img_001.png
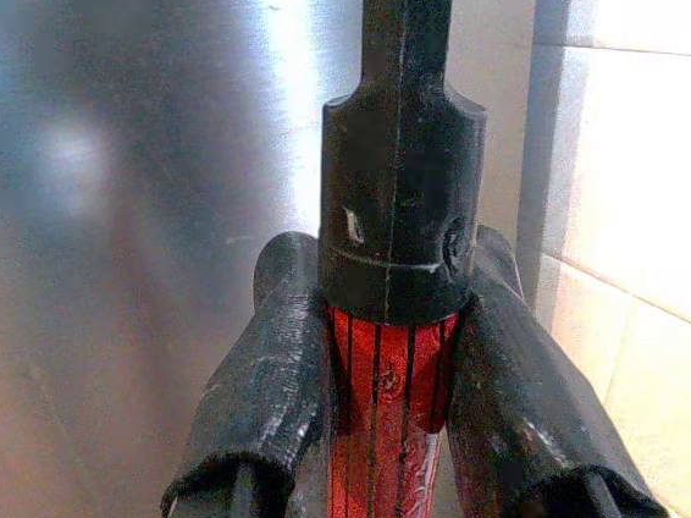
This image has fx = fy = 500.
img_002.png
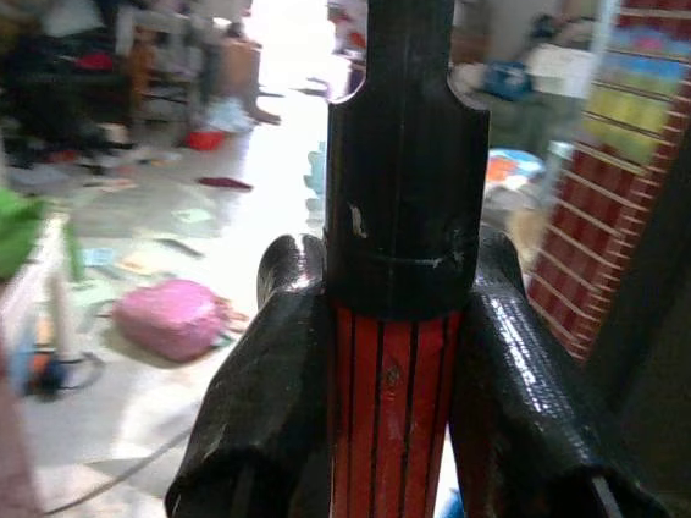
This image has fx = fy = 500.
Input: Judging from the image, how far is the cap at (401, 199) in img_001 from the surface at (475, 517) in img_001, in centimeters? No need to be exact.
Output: 4 cm
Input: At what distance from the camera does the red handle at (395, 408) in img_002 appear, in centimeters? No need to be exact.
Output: 8 cm
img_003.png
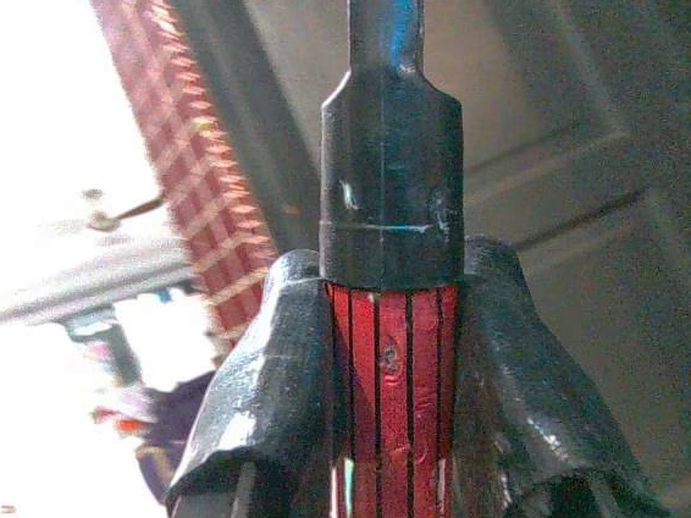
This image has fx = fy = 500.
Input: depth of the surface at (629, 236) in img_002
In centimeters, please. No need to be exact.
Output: 73 cm
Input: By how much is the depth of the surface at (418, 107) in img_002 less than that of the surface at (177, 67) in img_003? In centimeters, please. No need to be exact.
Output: 66 cm
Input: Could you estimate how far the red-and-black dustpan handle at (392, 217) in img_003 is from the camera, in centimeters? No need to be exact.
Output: 7 cm
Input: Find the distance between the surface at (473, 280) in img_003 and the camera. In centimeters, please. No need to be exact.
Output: 8 cm
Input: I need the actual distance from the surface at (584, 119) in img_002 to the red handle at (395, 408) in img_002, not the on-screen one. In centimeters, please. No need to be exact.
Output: 86 cm
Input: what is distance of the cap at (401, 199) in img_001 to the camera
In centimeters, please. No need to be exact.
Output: 6 cm
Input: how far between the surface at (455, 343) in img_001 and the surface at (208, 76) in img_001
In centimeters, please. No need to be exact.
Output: 23 cm
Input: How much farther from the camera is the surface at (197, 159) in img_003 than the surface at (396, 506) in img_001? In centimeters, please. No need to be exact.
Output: 64 cm
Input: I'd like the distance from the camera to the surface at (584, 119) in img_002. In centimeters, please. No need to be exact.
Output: 80 cm
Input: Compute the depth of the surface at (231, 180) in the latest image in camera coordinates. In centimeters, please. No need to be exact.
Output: 70 cm
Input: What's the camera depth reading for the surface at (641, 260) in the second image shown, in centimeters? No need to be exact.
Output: 75 cm
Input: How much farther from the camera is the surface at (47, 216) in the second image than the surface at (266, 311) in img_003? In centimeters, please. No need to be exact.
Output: 98 cm
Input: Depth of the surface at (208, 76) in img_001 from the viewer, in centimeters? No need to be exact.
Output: 26 cm
